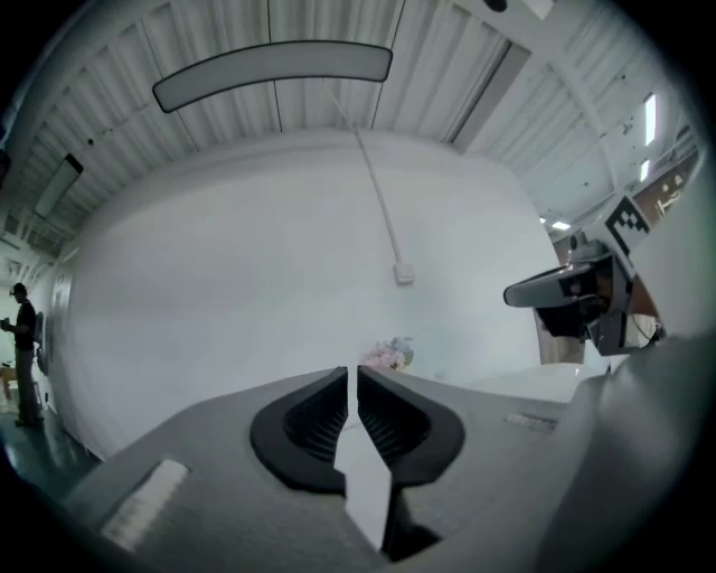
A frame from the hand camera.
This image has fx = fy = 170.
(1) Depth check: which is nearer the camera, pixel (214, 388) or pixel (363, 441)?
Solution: Pixel (363, 441) is nearer.
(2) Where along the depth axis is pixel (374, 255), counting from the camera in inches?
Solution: Roughly 30.4 in.
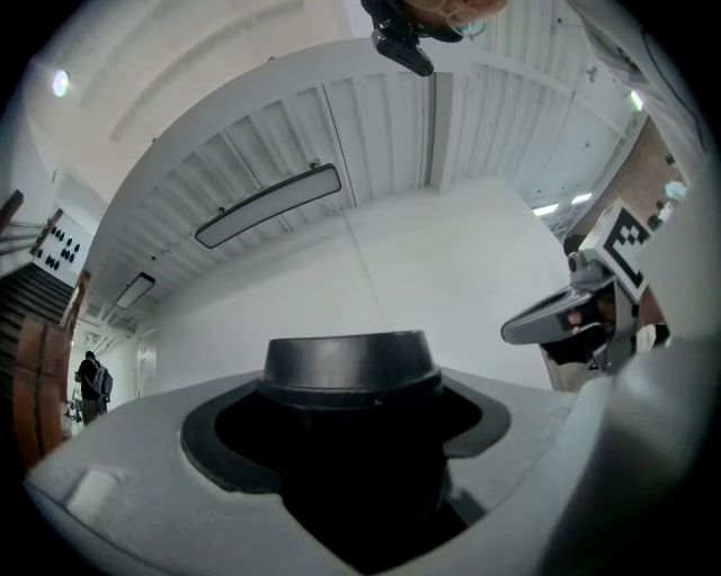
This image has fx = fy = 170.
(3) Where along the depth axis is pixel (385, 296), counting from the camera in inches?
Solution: Roughly 47.3 in.
